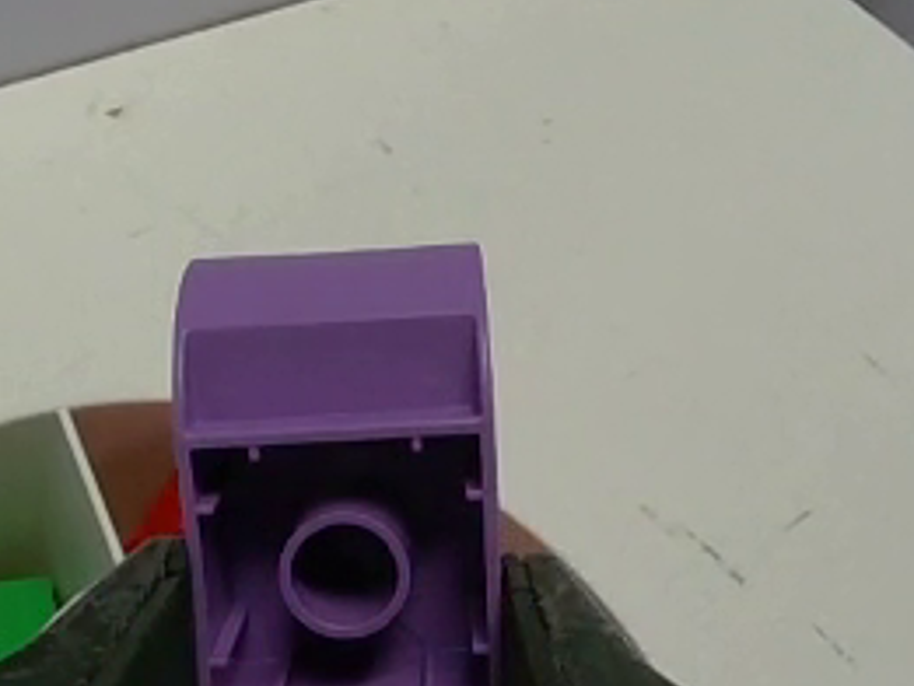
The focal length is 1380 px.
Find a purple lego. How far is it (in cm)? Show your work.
Pixel: (334, 376)
Opposite edges: (186, 533), (494, 522)
Size in the image = sqrt((494 - 186)^2 + (533 - 522)^2) = 308 px
True size: about 3.2 cm
Distance from the camera = focal length * true size / size in the image = 1380 * 3.2 / 308 = 14.3 cm
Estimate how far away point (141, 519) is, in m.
0.22
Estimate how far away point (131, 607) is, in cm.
12.4
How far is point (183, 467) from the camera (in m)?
0.14
